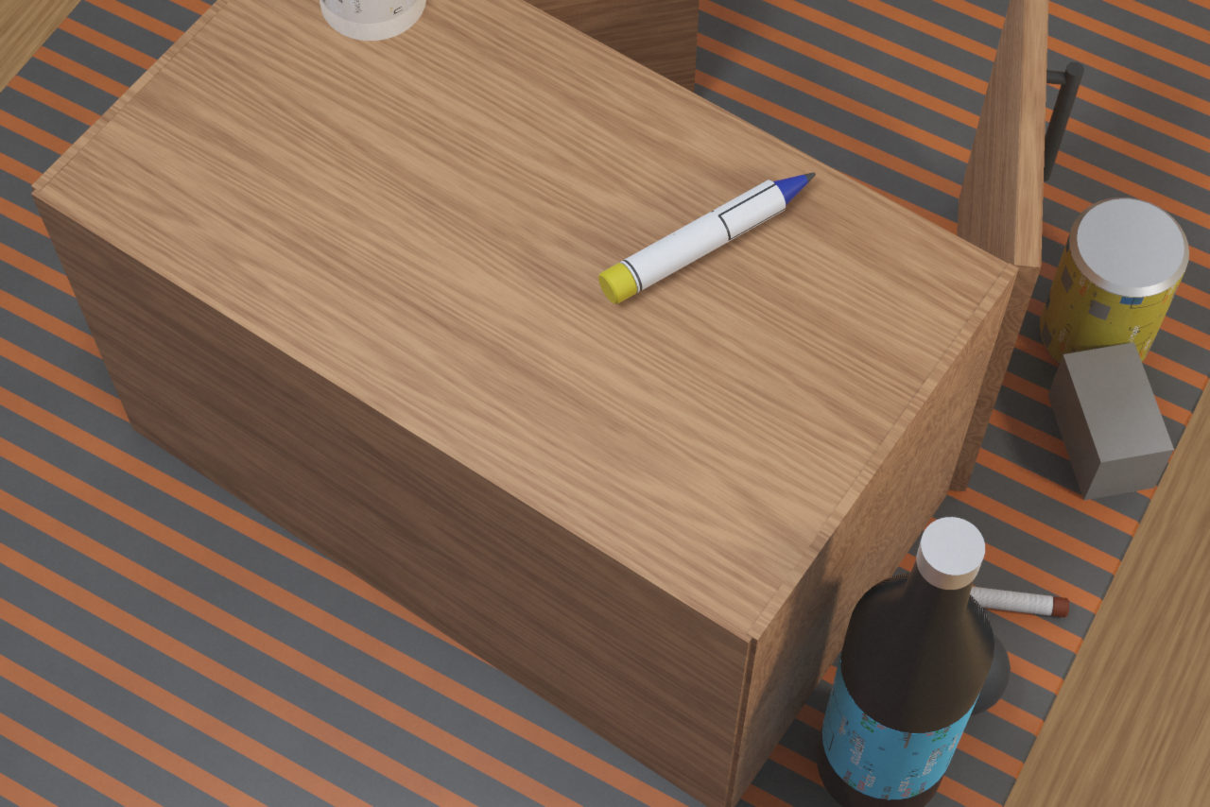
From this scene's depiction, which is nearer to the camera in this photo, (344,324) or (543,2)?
(344,324)

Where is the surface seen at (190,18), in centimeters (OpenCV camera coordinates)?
(-30.3, -28.2, 150.1)

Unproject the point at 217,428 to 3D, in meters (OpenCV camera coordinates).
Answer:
(-0.231, 0.015, 1.222)

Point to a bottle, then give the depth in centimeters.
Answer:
(907,676), 103.2 centimeters

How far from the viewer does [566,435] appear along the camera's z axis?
1.029m

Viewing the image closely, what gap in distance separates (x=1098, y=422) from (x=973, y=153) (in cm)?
20.4

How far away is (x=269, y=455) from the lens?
3.943ft

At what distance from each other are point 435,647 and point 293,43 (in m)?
0.376

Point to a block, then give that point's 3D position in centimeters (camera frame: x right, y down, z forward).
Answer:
(1110,420), at (31.4, 1.1, 127.6)

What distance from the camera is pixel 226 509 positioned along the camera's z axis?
51.45 inches

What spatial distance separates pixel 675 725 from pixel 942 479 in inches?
9.68

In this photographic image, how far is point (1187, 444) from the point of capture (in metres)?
2.148

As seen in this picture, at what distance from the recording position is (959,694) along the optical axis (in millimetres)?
1042

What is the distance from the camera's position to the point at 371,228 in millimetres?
1090

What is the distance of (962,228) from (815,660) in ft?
1.130

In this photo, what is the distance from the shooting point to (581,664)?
3.771 feet

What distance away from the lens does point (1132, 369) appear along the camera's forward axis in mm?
1293

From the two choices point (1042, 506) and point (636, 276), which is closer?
point (636, 276)

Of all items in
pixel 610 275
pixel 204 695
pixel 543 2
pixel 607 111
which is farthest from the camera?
pixel 543 2
